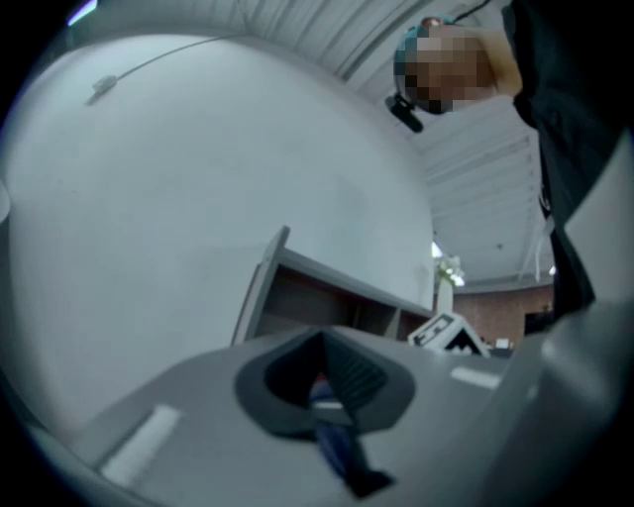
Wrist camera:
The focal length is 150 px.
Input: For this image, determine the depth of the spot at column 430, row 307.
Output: In camera coordinates, the spot at column 430, row 307 has a depth of 28.0 inches.
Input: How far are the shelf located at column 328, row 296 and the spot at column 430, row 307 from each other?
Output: Going straight from the shelf located at column 328, row 296 to the spot at column 430, row 307 covers 28.6 inches.
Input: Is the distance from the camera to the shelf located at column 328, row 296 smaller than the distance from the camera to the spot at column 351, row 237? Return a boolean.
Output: True
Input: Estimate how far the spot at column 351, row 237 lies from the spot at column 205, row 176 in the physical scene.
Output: As the crow flies, the spot at column 205, row 176 to the spot at column 351, row 237 is 16.7 inches.
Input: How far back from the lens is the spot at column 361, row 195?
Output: Measured from the camera, the spot at column 361, row 195 is 20.7 inches away.
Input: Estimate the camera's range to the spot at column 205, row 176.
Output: By my estimate, the spot at column 205, row 176 is 10.6 inches from the camera.
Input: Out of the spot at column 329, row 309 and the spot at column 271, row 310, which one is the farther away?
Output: Of the spot at column 329, row 309 and the spot at column 271, row 310, the one with the larger depth is the spot at column 329, row 309.
